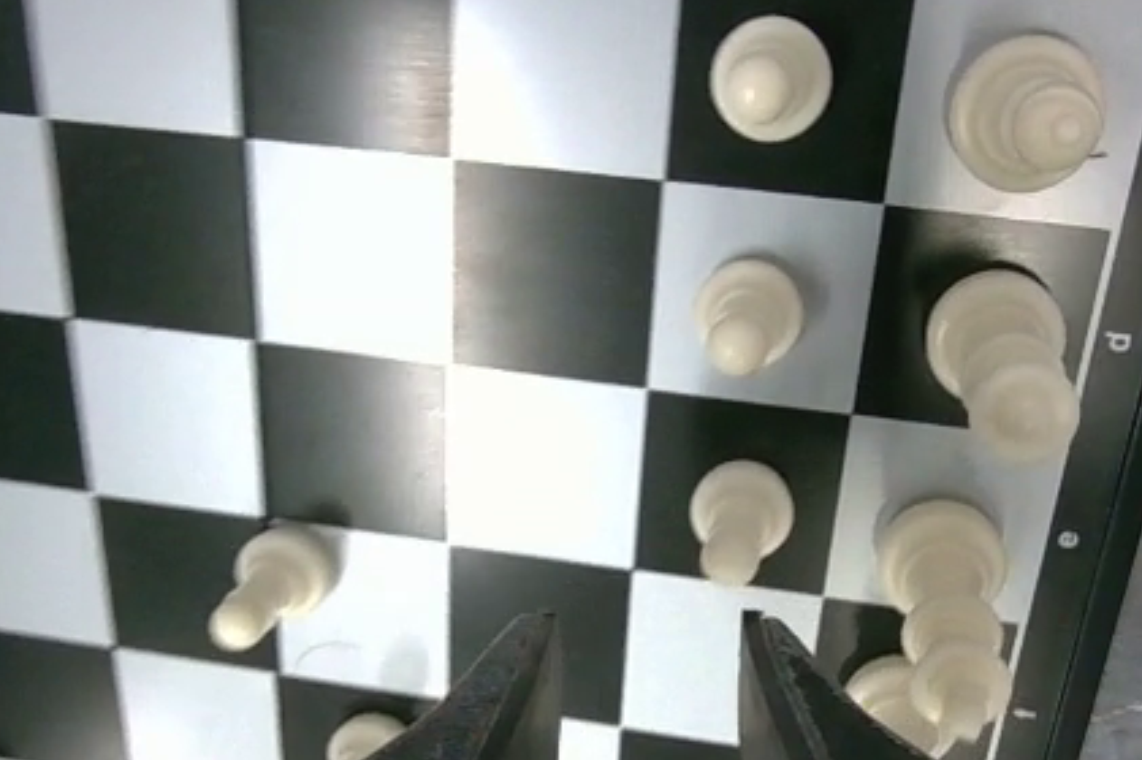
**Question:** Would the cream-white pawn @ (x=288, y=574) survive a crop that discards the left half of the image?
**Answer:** no

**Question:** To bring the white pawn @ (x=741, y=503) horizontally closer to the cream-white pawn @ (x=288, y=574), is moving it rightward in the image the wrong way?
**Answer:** yes

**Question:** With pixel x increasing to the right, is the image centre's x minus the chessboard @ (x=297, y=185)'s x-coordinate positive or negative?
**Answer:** positive

